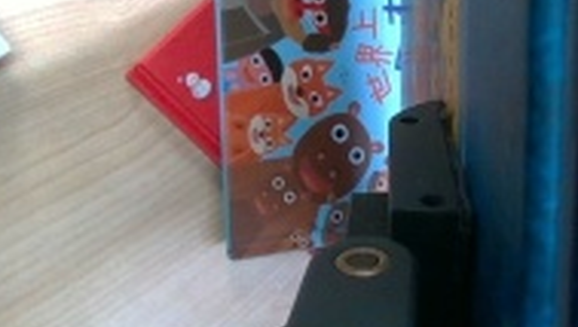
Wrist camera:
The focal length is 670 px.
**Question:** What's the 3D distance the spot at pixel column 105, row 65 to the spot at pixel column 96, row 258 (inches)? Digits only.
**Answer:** 3.5

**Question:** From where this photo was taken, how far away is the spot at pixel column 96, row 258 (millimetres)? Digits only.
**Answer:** 333

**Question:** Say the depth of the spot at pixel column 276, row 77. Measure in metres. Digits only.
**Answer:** 0.334

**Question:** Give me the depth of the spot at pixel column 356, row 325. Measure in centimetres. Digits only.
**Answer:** 6.7

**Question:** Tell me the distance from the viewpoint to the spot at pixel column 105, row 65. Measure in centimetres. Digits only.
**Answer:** 32.4

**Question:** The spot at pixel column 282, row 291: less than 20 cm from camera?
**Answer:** no

